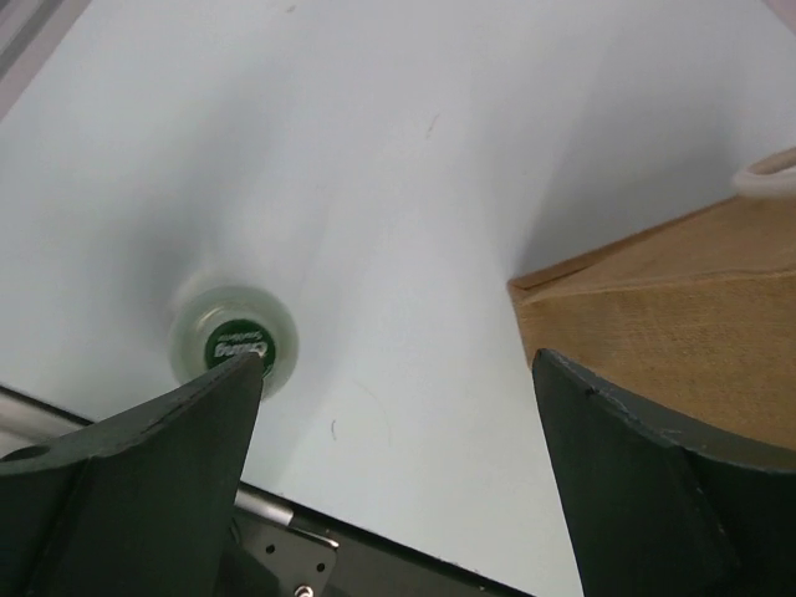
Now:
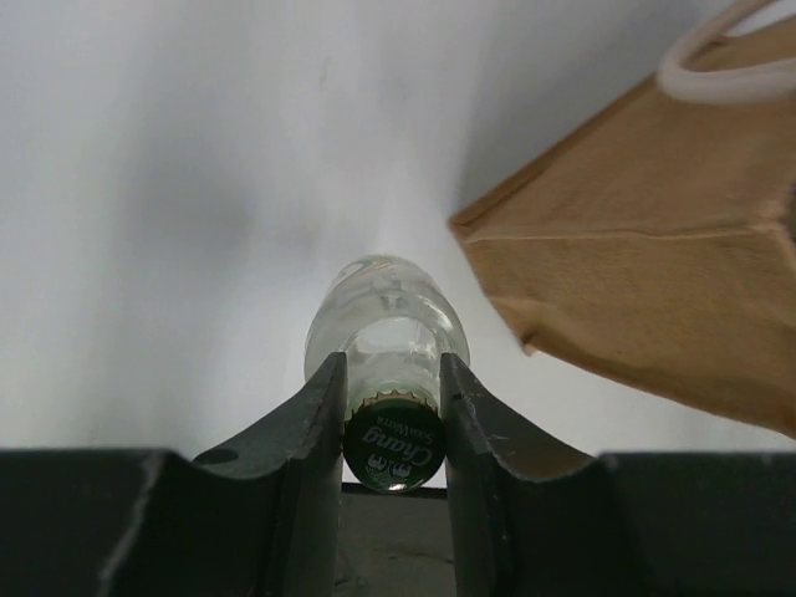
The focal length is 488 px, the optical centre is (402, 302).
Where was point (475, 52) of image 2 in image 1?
[558, 147]
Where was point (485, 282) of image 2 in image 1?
[532, 349]
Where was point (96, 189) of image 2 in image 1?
[210, 159]
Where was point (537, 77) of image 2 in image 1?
[606, 183]
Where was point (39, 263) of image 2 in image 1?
[135, 207]
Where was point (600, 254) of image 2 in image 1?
[680, 308]
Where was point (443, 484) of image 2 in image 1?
[449, 556]
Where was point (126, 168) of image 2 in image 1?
[242, 149]
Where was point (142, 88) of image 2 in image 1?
[279, 91]
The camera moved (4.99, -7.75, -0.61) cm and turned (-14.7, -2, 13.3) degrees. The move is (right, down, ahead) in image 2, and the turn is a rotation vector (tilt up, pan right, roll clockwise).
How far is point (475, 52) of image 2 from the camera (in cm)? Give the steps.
Match in image 1: (558, 147)
Lens distortion: small
Corrected for the turn = (558, 147) rotated by (14.7, 2, -13.3) degrees = (538, -50)
Parallax in y = -50 - 52 = -102 px
Pixels from centre = -50 - 302 = -352 px
Depth = (focal length * move down - pixels from centre * move ahead) / parallax = (488 * (-7.75) - (-352) * (-0.61)) / (-102) = (-3782 - 214.72) / (-102) = -3996.72 / (-102) = 39.2 cm
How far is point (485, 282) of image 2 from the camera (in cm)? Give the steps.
Match in image 1: (532, 349)
Lens distortion: small
Corrected for the turn = (532, 349) rotated by (14.7, 2, -13.3) degrees = (545, 190)
Parallax in y = 190 - 282 = -92 px
Pixels from centre = 190 - 302 = -112 px
Depth = (focal length * move down - pixels from centre * move ahead) / parallax = (488 * (-7.75) - (-112) * (-0.61)) / (-92) = (-3782 - 68.32) / (-92) = -3850.32 / (-92) = 41.9 cm
